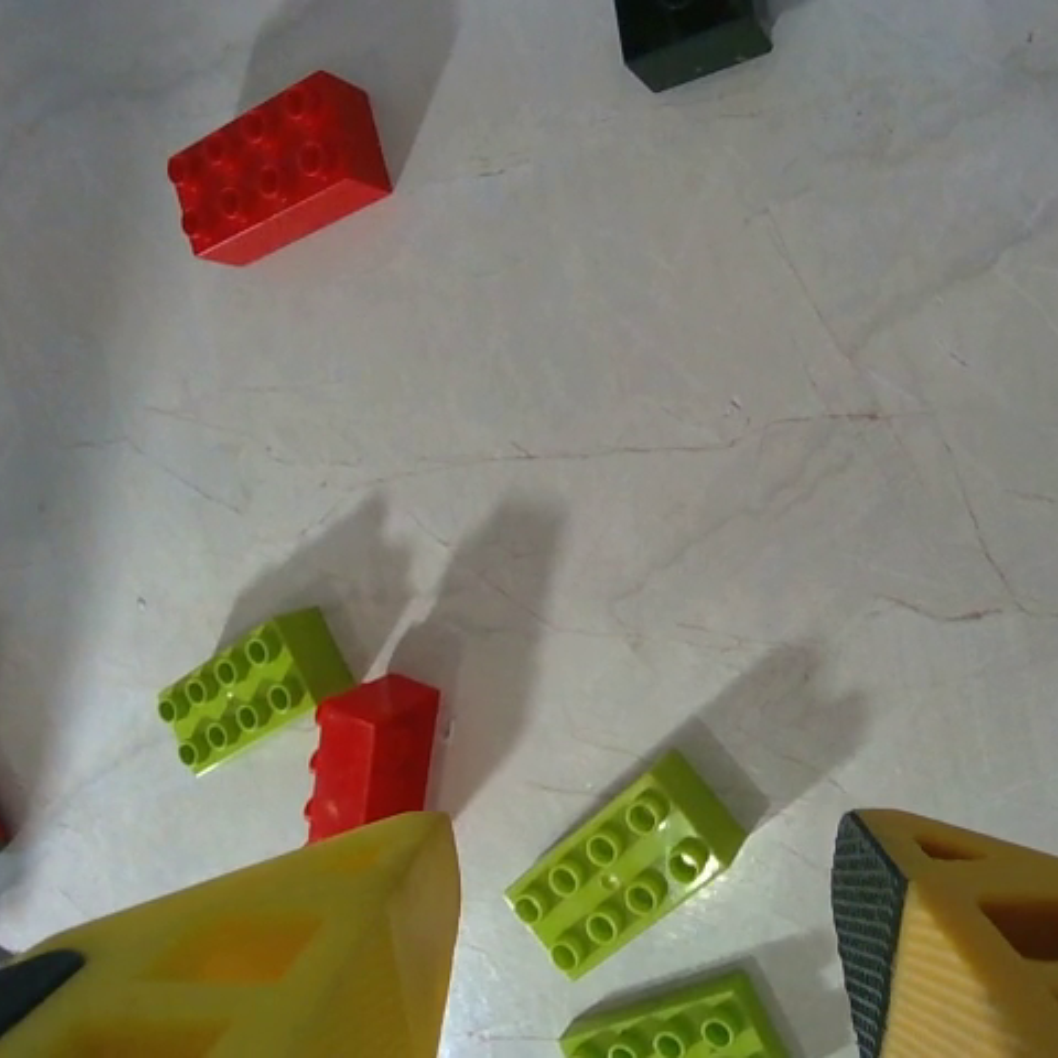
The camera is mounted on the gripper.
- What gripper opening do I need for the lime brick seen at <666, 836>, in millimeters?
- Somewhere near 31 mm.
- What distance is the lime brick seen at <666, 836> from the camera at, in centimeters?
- It's about 22.6 cm away.
